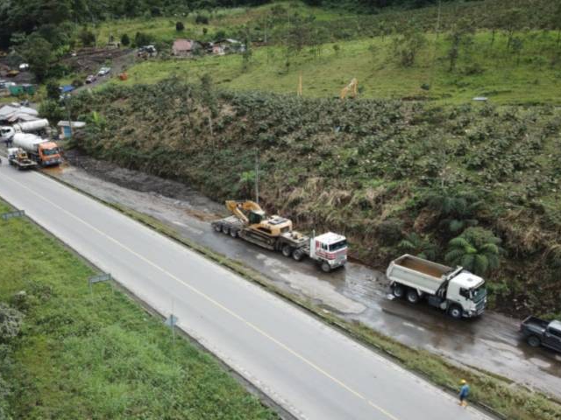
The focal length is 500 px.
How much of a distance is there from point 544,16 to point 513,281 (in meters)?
51.4

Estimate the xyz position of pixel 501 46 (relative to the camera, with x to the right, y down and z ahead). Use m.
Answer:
(26.47, -19.56, 59.87)

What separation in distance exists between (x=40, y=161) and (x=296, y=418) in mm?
41993

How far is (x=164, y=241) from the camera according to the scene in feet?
106

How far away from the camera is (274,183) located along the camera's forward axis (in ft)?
128

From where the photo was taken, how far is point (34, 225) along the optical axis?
34.2 meters

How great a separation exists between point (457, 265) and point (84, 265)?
67.4 ft

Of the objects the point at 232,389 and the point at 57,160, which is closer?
the point at 232,389

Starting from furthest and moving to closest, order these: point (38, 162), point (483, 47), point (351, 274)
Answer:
1. point (483, 47)
2. point (38, 162)
3. point (351, 274)

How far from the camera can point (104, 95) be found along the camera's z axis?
68.1 metres

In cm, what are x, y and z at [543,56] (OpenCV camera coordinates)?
(2921, -1712, 5574)

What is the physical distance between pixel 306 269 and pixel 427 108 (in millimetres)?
23558

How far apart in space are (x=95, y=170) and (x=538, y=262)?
4082 cm

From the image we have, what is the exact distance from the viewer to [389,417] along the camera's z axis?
58.2 ft

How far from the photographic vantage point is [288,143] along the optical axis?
42950 millimetres

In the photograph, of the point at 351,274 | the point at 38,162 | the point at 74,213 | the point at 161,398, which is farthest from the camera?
the point at 38,162

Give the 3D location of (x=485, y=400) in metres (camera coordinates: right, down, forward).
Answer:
(7.62, 7.10, 18.63)

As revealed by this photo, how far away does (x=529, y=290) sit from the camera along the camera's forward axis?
1012 inches

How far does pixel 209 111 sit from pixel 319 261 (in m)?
27.3

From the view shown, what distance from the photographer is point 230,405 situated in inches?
704

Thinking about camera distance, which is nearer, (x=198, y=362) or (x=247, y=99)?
(x=198, y=362)

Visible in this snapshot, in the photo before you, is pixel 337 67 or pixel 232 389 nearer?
pixel 232 389

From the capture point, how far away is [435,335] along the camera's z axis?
23.3 m
